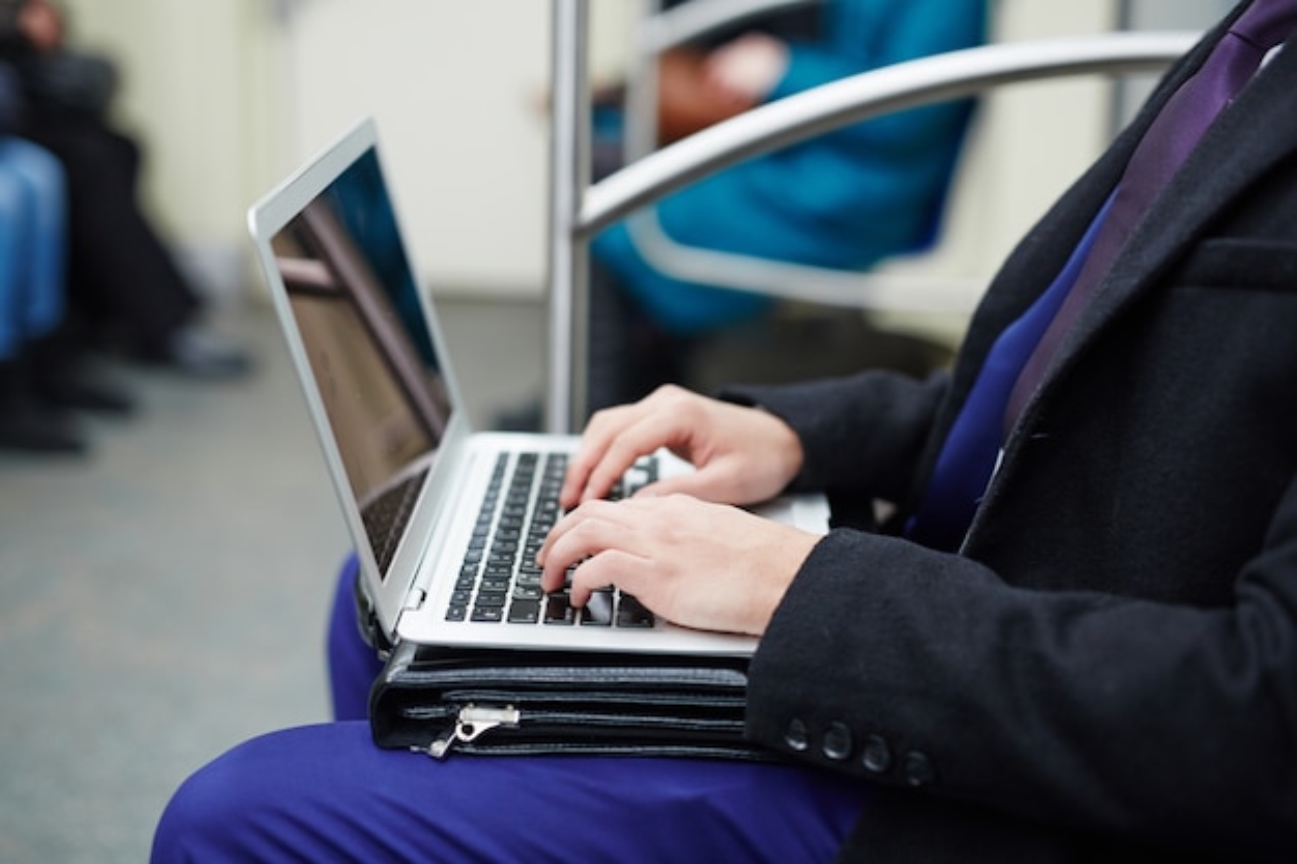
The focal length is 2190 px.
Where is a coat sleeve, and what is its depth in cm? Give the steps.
Position in the image: (856, 429)
Edge pixels: (722, 396), (927, 438)
Apparent size = √((927 − 722)² + (438 − 396)²) = 209 px
Physical size ≈ 13.9 cm
Distance from the camera = focal length × physical size / apparent size = 2190 × 13.9 / 209 = 145.7 cm
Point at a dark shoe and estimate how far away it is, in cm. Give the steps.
Position in the image: (202, 355)
Edge pixels: (146, 351), (251, 363)
Apparent size = √((251 − 146)² + (363 − 351)²) = 106 px
Physical size ≈ 17.5 cm
Distance from the camera = focal length × physical size / apparent size = 2190 × 17.5 / 106 = 361.6 cm
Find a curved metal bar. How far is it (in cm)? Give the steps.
Position in the image: (867, 106)
Edge pixels: (587, 193), (1196, 38)
Apparent size = √((1196 − 587)² + (193 − 38)²) = 628 px
Physical size ≈ 44.2 cm
Distance from the camera = focal length × physical size / apparent size = 2190 × 44.2 / 628 = 154.1 cm
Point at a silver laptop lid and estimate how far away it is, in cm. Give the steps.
Position in the image: (361, 353)
Edge pixels: (324, 150), (390, 630)
Apparent size = √((390 − 324)² + (630 − 150)²) = 485 px
Physical size ≈ 29.7 cm
Distance from the camera = focal length × physical size / apparent size = 2190 × 29.7 / 485 = 134.1 cm
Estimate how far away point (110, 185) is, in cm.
354.4
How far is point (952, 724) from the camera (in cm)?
109.7
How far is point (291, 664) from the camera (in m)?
2.291
